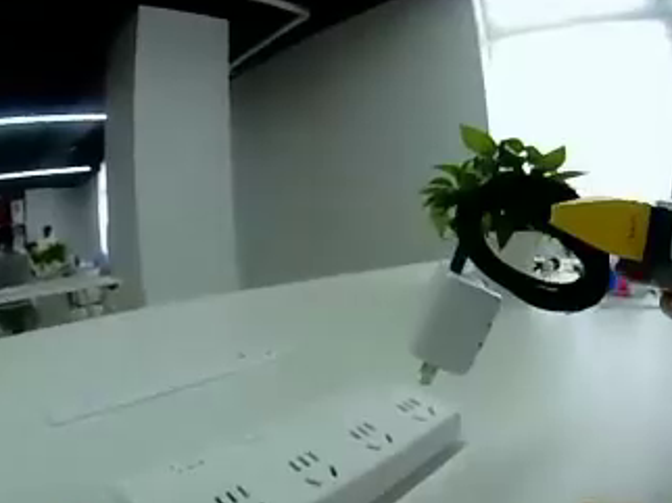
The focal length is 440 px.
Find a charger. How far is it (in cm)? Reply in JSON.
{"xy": [458, 328], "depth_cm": 21.3}
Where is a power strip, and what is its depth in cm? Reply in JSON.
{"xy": [289, 493], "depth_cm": 19.2}
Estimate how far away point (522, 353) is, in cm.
45.7
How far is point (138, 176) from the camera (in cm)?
239.6
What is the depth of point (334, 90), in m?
2.850
